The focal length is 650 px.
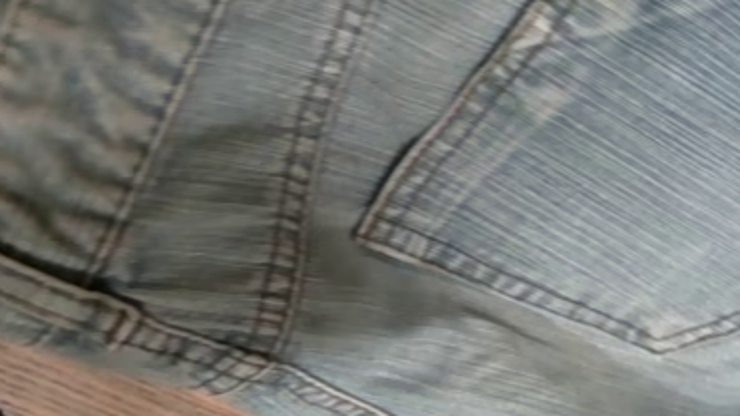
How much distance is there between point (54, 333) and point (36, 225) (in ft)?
0.115

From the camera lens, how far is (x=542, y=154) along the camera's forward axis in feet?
0.651

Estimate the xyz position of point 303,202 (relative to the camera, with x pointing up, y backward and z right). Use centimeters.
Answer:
(0.2, -19.0, -2.0)

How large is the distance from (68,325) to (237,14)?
0.106 m

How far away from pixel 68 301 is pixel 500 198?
0.440 feet

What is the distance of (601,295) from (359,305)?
0.263 feet

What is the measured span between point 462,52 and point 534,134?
3.4 centimetres

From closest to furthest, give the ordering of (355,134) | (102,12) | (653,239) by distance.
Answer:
(102,12) → (355,134) → (653,239)

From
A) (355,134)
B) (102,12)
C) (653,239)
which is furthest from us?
(653,239)

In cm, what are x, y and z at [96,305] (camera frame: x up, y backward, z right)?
(-3.0, -18.9, -8.3)

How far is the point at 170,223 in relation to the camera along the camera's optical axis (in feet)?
0.608

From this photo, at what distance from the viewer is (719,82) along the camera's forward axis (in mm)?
203

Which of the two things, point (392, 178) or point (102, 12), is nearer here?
point (102, 12)

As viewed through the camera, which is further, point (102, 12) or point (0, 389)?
point (0, 389)

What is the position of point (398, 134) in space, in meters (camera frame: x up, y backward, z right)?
(0.021, -0.188, 0.008)

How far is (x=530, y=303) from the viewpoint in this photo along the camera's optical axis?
0.699 feet

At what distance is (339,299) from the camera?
202mm

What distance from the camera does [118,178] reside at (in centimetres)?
17.8

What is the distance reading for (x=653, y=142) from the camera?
20.5 cm

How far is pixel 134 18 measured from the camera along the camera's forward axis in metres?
0.165

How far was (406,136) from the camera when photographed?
0.189 m

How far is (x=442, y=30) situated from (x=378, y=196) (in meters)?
0.050

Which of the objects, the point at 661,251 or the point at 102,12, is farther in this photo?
the point at 661,251
